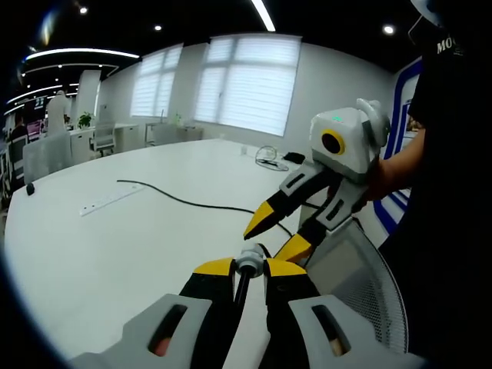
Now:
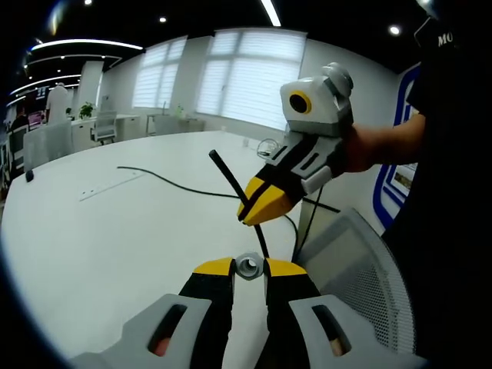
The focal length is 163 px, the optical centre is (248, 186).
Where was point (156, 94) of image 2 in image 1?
[154, 103]
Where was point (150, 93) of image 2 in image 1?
[148, 101]
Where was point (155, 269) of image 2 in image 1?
[159, 284]
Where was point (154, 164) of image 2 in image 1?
[153, 176]
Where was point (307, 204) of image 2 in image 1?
[307, 209]
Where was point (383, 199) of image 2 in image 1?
[384, 200]
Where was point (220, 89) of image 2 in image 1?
[217, 96]
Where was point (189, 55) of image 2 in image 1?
[185, 63]
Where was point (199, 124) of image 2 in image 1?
[197, 132]
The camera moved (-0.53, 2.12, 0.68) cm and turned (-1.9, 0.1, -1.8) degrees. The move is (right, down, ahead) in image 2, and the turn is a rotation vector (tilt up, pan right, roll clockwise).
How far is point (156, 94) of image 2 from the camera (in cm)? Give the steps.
In image 1: (154, 103)
Lens distortion: too large to triangulate
Depth ≈ 303.7 cm
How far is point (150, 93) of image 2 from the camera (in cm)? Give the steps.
In image 1: (148, 101)
Lens distortion: too large to triangulate
Depth ≈ 309.5 cm
